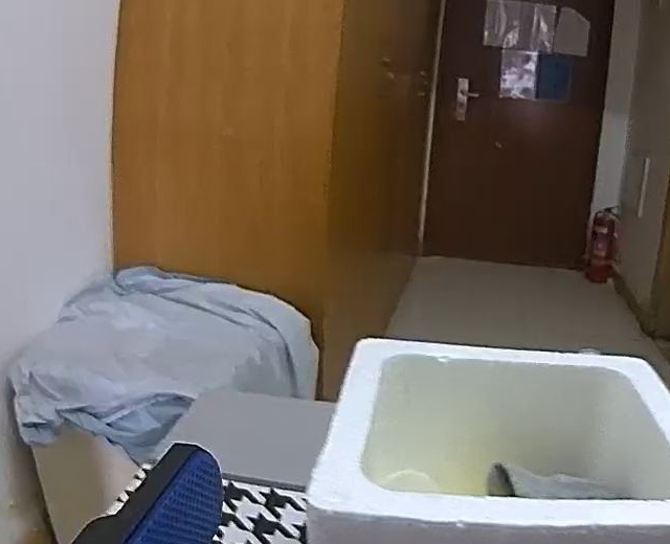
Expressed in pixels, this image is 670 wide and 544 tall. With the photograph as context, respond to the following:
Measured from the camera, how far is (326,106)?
1.430m

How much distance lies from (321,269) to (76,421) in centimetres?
67.6

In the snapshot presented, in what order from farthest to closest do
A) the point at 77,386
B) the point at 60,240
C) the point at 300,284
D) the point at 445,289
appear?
the point at 445,289, the point at 300,284, the point at 60,240, the point at 77,386

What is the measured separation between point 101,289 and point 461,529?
1474 mm

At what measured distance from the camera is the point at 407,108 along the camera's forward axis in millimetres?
2733

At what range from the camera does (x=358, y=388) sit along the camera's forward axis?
329 mm

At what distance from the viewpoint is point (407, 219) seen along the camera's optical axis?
3.229 metres

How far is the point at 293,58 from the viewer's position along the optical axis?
4.648 feet

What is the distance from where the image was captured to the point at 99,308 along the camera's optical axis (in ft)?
4.833

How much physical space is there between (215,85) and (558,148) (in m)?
2.778

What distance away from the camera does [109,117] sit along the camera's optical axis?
154.1 cm

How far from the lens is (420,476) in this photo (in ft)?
1.246

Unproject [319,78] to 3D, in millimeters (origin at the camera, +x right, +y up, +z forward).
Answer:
(-45, 432, 1416)

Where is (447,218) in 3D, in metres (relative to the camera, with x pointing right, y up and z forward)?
(0.697, 0.335, 3.959)

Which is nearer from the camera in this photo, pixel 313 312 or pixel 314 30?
pixel 314 30

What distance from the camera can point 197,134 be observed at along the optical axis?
4.977 feet

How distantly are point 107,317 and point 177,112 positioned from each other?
20.07 inches

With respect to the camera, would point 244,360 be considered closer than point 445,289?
Yes

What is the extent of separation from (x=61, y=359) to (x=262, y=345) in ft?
1.435

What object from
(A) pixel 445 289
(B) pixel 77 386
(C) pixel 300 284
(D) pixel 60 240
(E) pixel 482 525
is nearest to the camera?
(E) pixel 482 525

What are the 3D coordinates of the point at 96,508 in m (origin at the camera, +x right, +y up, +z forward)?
(-0.521, -0.485, 1.230)

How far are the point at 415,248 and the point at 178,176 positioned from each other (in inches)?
88.48

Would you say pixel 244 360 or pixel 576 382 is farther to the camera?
pixel 244 360
